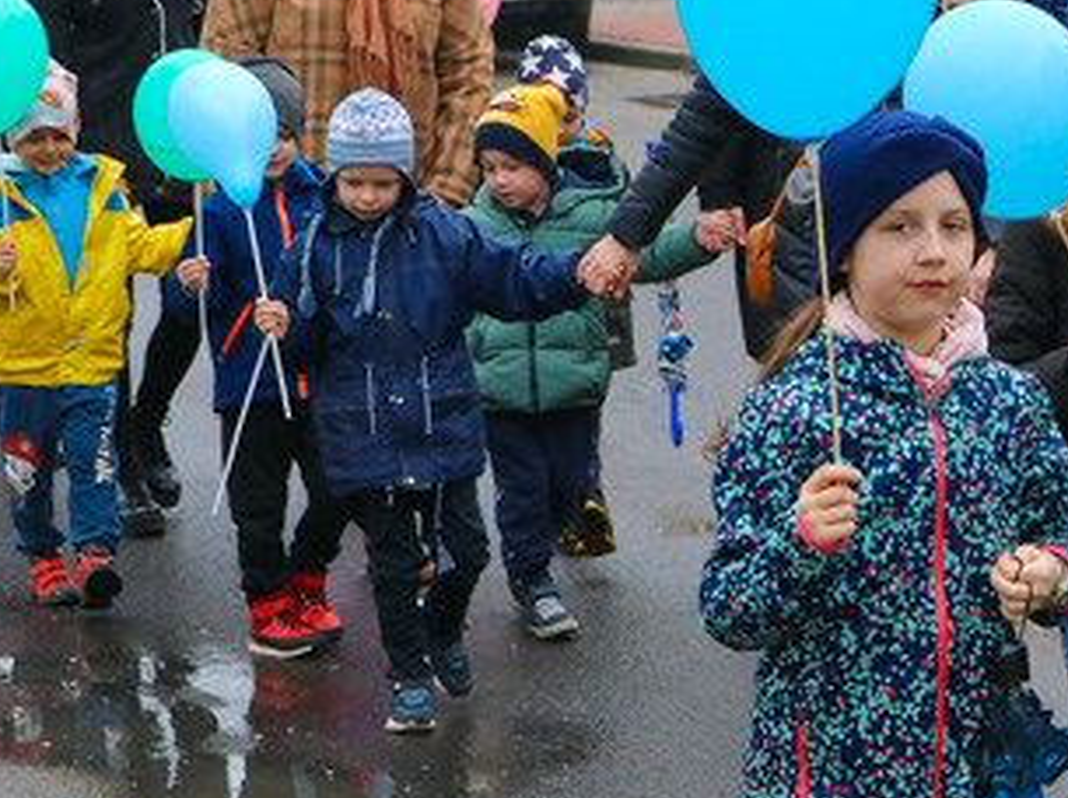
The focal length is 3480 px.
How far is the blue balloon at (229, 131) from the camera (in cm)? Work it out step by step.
Opposite edges: (171, 86), (266, 173)
Physical size ≈ 29.9 cm
Apparent size = √((266 - 171)² + (173 - 86)²) = 129 px
Distance from the camera = focal length · physical size / apparent size = 3480 · 29.9 / 129 = 806.6 cm
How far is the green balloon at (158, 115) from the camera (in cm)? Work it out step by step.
Opposite edges: (179, 49), (171, 178)
Physical size ≈ 31.1 cm
Apparent size = √((179 - 171)² + (178 - 49)²) = 129 px
Distance from the camera = focal length · physical size / apparent size = 3480 · 31.1 / 129 = 839.0 cm
